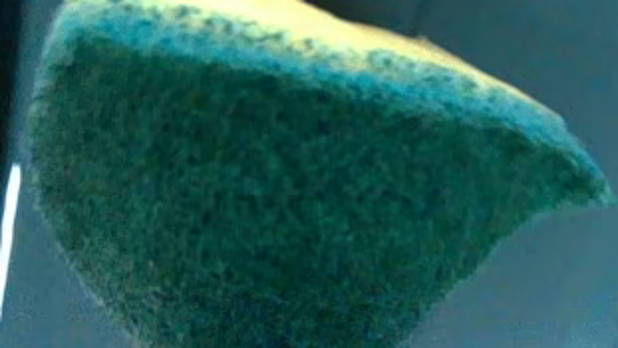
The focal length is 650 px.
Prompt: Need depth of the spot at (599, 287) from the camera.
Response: approx. 17.6 centimetres

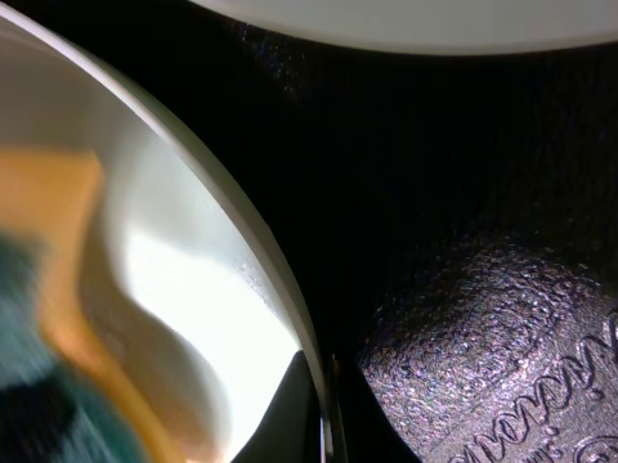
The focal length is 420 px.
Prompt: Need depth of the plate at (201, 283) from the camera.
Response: approx. 10.1 centimetres

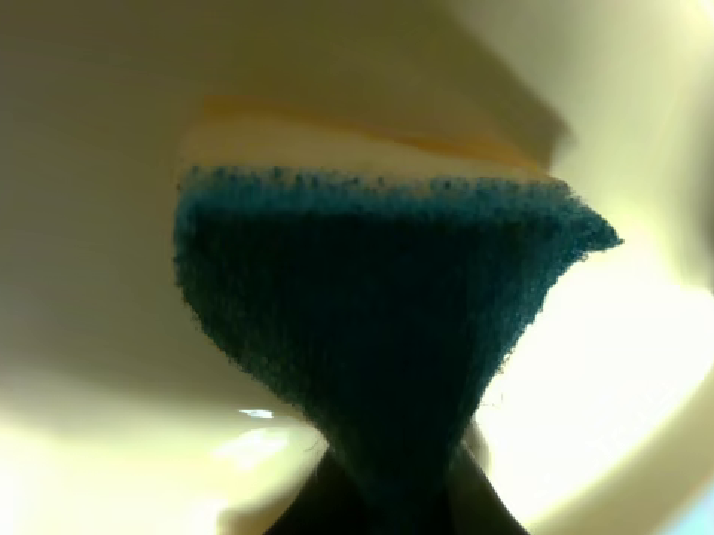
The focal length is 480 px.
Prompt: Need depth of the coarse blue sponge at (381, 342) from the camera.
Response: approx. 7.3 centimetres

